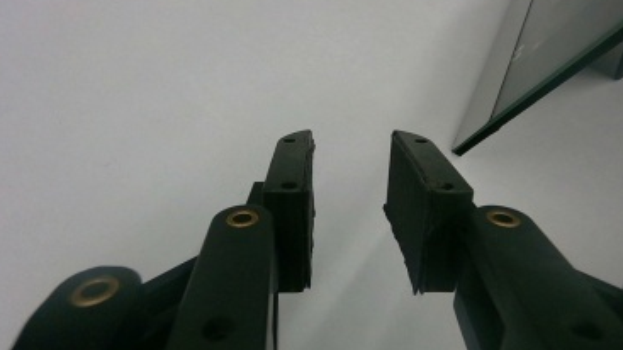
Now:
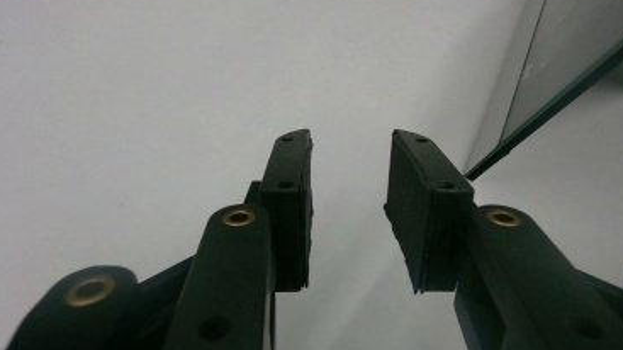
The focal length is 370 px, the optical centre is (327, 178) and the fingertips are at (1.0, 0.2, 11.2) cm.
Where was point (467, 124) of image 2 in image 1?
[457, 101]
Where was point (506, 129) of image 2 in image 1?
[498, 107]
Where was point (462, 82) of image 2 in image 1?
[453, 59]
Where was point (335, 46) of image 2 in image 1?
[328, 17]
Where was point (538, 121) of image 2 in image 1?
[528, 101]
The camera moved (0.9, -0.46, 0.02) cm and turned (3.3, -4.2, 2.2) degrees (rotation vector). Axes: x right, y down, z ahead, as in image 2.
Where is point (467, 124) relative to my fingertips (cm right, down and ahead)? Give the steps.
Same point in image 1: (457, 101)
Lens distortion: small
Without the rotation = (457, 101) rotated by (-3.3, 4.2, -2.2) degrees = (484, 116)
Parallax in x = 484 - 467 = 17 px
Pixels from centre = 484 - 327 = 157 px
Depth = (focal length × move right - pixels from centre × move ahead) / parallax = (370 × 0.9 - 157 × 0.02) / 17 = (333 - 3.14) / 17 = 329.86 / 17 = 19.4 cm
Right of the camera = (x - centre x) × depth / focal length = (467 - 327) × 19.4 / 370 = 7.3 cm
Down from the camera = (y - centre y) × depth / focal length = (124 - 178) × 19.4 / 370 = -2.8 cm
Offset = (right, down, depth) - fingertips = (7.3, -2.8, 19.4) - (1.0, 0.2, 11.2) = (6.3, -3.0, 8.2) cm
Between the fingers? no
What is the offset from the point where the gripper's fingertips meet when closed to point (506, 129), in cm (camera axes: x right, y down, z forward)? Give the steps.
Same point in image 1: (498, 107)
Lens distortion: small
Without the rotation = (498, 107) rotated by (-3.3, 4.2, -2.2) degrees = (528, 119)
Parallax in x = 528 - 506 = 22 px
Pixels from centre = 528 - 327 = 201 px
Depth = (focal length × move right - pixels from centre × move ahead) / parallax = (370 × 0.9 - 201 × 0.02) / 22 = (333 - 4.02) / 22 = 328.98 / 22 = 15.0 cm
Right of the camera = (x - centre x) × depth / focal length = (506 - 327) × 15.0 / 370 = 7.3 cm
Down from the camera = (y - centre y) × depth / focal length = (129 - 178) × 15.0 / 370 = -2.0 cm
Offset = (right, down, depth) - fingertips = (7.3, -2.0, 15.0) - (1.0, 0.2, 11.2) = (6.3, -2.2, 3.8) cm
Between the fingers? no
